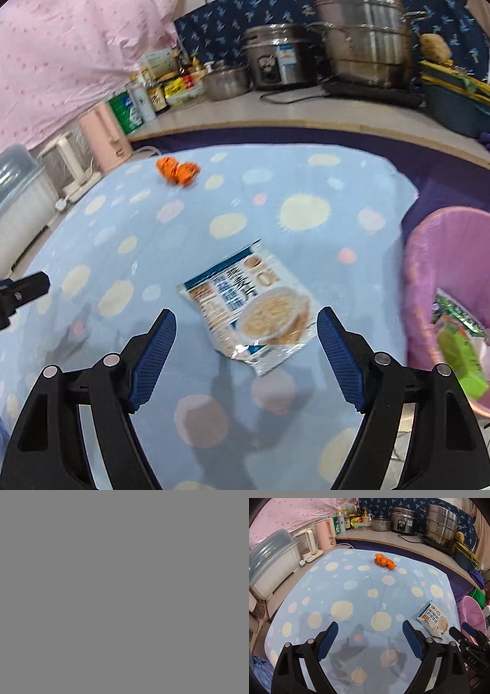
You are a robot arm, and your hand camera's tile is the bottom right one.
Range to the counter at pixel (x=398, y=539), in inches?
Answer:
roughly 21.2in
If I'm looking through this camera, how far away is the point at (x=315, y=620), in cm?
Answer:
roughly 21.9cm
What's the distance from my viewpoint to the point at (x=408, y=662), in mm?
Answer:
roughly 158mm
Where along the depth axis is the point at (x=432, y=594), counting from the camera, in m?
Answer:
roughly 0.277m
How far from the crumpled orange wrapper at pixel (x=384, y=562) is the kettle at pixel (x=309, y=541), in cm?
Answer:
roughly 47.6cm
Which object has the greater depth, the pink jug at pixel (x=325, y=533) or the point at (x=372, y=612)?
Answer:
the pink jug at pixel (x=325, y=533)
